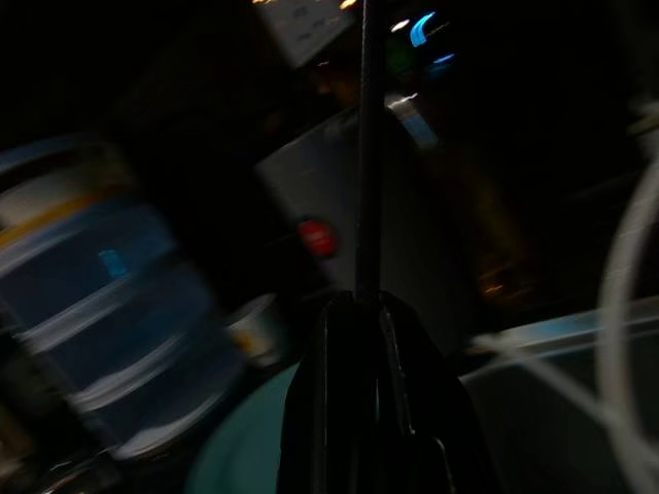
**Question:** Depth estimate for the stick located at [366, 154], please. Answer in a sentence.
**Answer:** The camera is separated from the stick located at [366, 154] by 9.5 centimetres.

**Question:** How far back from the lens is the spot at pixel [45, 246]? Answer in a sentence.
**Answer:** Relative to the camera, the spot at pixel [45, 246] sits at a depth of 51.2 centimetres.

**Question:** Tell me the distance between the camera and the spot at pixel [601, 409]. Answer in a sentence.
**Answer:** The z-distance from the camera to the spot at pixel [601, 409] is 32.0 centimetres.

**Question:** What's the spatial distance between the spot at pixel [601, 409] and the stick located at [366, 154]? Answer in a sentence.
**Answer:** Measured point to point, the spot at pixel [601, 409] and the stick located at [366, 154] are 34.1 centimetres apart.

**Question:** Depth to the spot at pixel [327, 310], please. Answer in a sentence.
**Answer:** In this image, the depth of the spot at pixel [327, 310] is roughly 9.0 centimetres.

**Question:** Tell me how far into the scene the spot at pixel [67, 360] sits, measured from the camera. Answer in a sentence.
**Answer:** The spot at pixel [67, 360] sits 52.1 centimetres from the camera.

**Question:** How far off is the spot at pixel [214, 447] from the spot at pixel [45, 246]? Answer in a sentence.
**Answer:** From the spot at pixel [45, 246] to the spot at pixel [214, 447] it is 32.2 centimetres.

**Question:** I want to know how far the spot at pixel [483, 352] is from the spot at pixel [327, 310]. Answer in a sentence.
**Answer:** distance from the spot at pixel [483, 352] to the spot at pixel [327, 310] is roughly 37.0 centimetres

